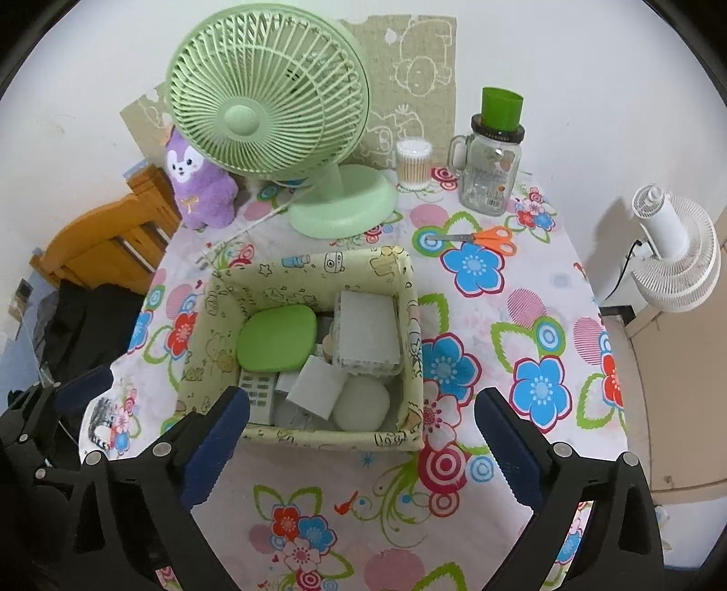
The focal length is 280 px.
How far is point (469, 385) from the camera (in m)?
0.27
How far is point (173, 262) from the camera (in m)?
0.43
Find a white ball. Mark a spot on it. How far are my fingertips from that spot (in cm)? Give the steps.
Where the fingertips would meet: pixel (363, 388), depth ≈ 12.9 cm
White ball: pixel (362, 405), depth ≈ 23.6 cm
Forward = object depth - fingertip depth = 23.6 - 12.9 = 10.7 cm
Right of the fingertips ≈ 0.0 cm
Down from the fingertips ≈ 4.6 cm
Distance = sqrt(forward^2 + right^2 + down^2) = sqrt(10.7^2 + 0.0^2 + 4.6^2) = 11.6 cm
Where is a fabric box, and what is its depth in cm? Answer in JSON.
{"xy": [311, 280], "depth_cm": 26.1}
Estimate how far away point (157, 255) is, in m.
0.60
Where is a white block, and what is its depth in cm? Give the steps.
Position in the image: (319, 384)
Opposite edges: (298, 377), (338, 396)
Apparent span = sqrt((338 - 298)^2 + (396 - 377)^2) = 44 px
True span ≈ 3.9 cm
Depth = focal length * true span / apparent span = 280 * 3.9 / 44 = 24.8 cm
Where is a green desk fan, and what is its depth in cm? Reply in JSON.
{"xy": [271, 93], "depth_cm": 16.7}
